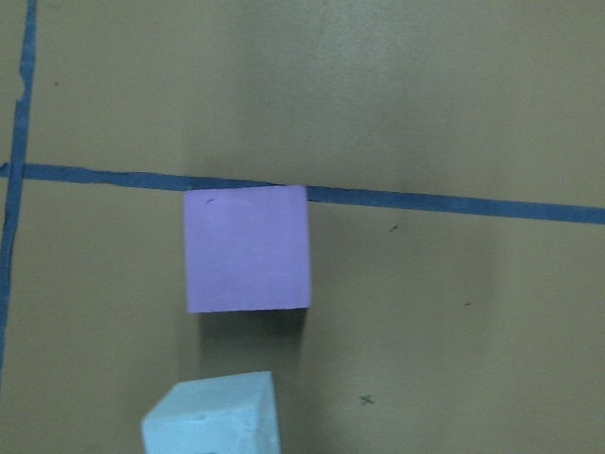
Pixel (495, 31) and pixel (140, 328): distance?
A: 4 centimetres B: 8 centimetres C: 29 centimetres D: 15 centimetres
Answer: C
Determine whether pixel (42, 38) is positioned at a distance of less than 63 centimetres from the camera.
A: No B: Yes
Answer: B
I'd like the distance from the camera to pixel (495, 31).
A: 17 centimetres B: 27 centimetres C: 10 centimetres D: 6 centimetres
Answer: B
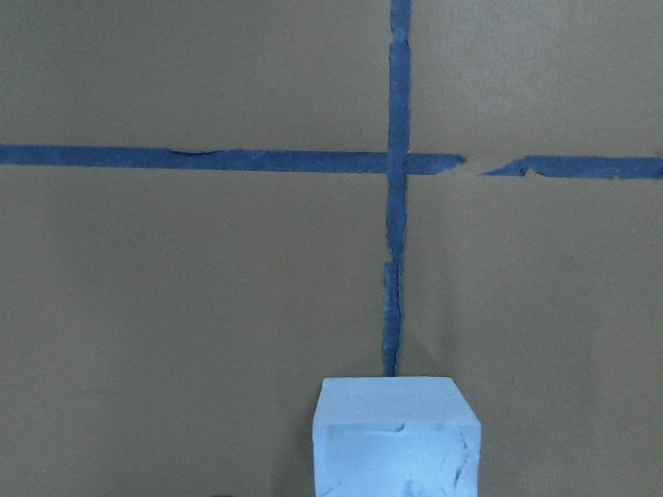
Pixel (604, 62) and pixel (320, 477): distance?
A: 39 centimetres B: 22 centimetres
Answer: B
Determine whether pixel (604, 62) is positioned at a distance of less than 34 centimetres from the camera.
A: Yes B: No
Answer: A
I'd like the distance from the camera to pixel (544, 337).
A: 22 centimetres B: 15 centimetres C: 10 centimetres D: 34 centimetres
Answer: A
